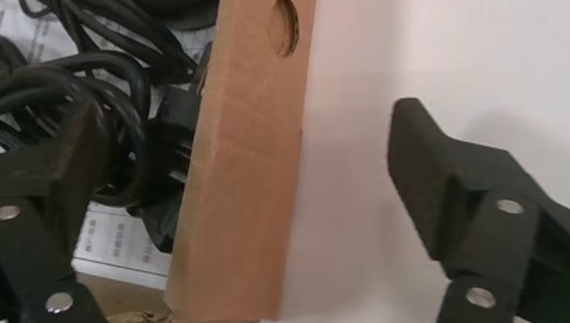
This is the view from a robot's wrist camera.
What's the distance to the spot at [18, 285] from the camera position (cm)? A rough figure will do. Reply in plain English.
9 cm from the camera.

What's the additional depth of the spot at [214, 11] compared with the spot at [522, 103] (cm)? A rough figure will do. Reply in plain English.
Just about 3 cm.

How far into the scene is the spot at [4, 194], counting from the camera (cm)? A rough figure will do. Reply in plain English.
The camera is 11 cm from the spot at [4, 194].

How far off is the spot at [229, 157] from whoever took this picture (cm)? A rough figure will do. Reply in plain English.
The depth is 15 cm.

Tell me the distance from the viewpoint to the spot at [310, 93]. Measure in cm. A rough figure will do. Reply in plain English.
20 cm from the camera.

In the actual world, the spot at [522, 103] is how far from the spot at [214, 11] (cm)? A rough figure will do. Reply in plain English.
roughly 10 cm

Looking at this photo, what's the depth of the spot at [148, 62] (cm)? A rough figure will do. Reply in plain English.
The depth is 20 cm.

